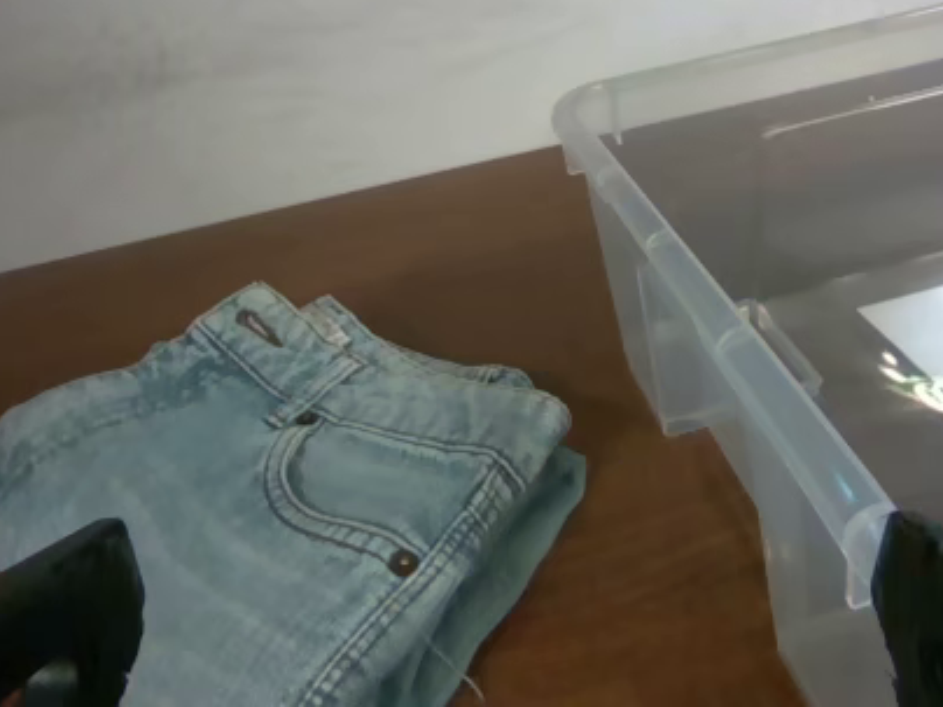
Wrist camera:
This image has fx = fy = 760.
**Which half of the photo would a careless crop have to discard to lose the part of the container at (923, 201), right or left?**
Right

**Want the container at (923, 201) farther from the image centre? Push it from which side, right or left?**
Left

